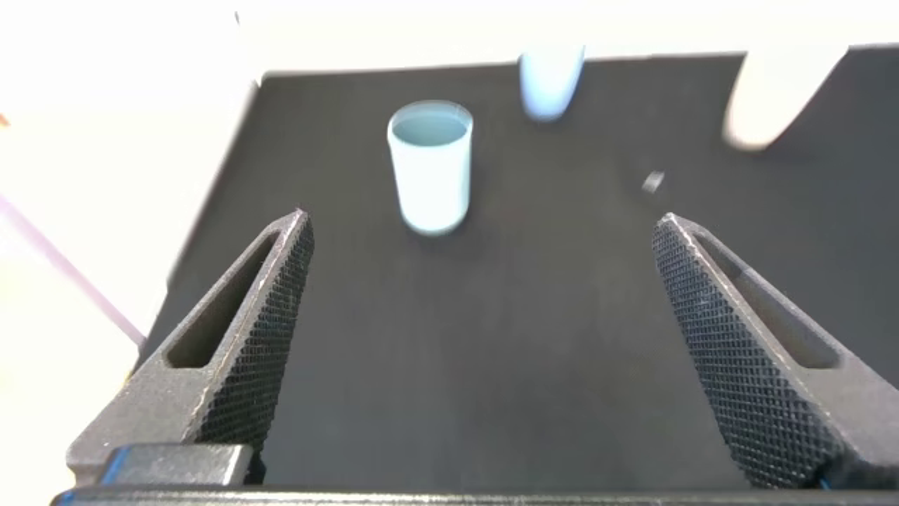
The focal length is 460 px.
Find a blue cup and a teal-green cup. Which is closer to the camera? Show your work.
Blue cup: at (552, 80), depth ≈ 52.4 cm
Teal-green cup: at (430, 166), depth ≈ 36.9 cm
Comparison: 36.9 < 52.4
Closer: teal-green cup
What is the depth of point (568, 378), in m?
0.332
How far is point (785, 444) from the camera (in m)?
0.072
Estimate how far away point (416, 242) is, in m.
0.437
